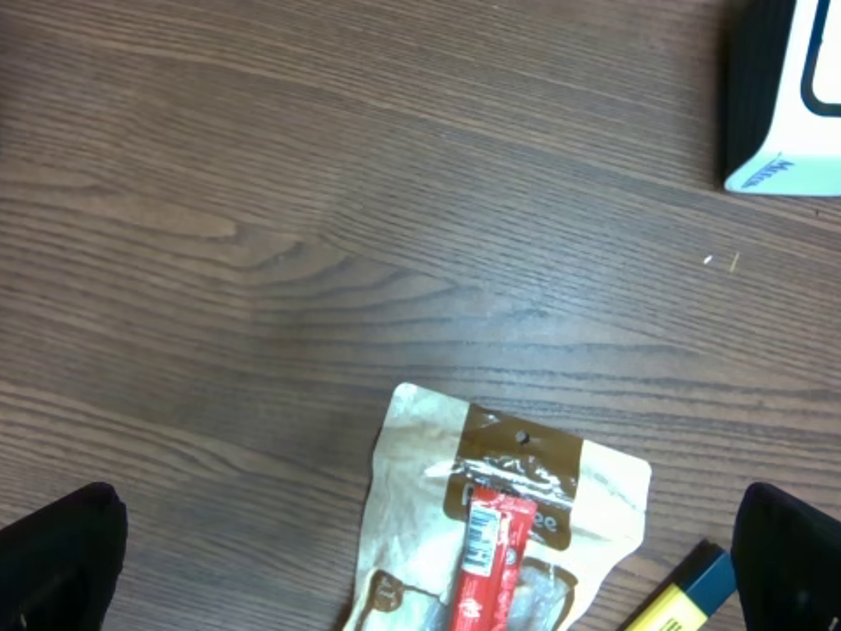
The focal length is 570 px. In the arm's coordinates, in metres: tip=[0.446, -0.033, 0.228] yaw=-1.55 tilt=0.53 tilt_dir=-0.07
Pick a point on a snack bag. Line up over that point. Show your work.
Snack bag: pixel (456, 447)
Going straight down, the gripper lands at: (396, 404)
Error right in the picture ≈ 0.034 m
Error up in the picture ≈ -0.023 m
Picture right, in the arm's axes = (cos(yaw), sin(yaw)) = (cos(-1.55), sin(-1.55)) = (0.021, -1.000)
Picture up, in the arm's axes = (-sin(yaw), cos(yaw)) = (1.000, 0.021)
Move = error right * picture right + error up * picture up = 0.034 * (0.021, -1.000) + (-0.023) * (1.000, 0.021) = (-0.022, -0.034) m
New position = tip + move = (0.446, -0.033) + (-0.022, -0.034) = (0.424, -0.067) m
Distance to move = sqrt((-0.022)^2 + (-0.034)^2) = 0.040 m
Already lined up (within 0.02 m)? 0.040 >= 0.02, so no
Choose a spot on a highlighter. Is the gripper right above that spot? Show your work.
Highlighter: pixel (692, 596)
Going straight down, the gripper lands at: (396, 404)
Error right in the picture ≈ 0.166 m
Error up in the picture ≈ -0.103 m
Picture right, in the arm's axes = (cos(yaw), sin(yaw)) = (cos(-1.55), sin(-1.55)) = (0.021, -1.000)
Picture up, in the arm's axes = (-sin(yaw), cos(yaw)) = (1.000, 0.021)
Move = error right * picture right + error up * picture up = 0.166 * (0.021, -1.000) + (-0.103) * (1.000, 0.021) = (-0.100, -0.168) m
New position = tip + move = (0.446, -0.033) + (-0.100, -0.168) = (0.346, -0.201) m
Distance to move = sqrt((-0.100)^2 + (-0.168)^2) = 0.196 m
Lined up (within 0.02 m)? 0.196 >= 0.02, so no
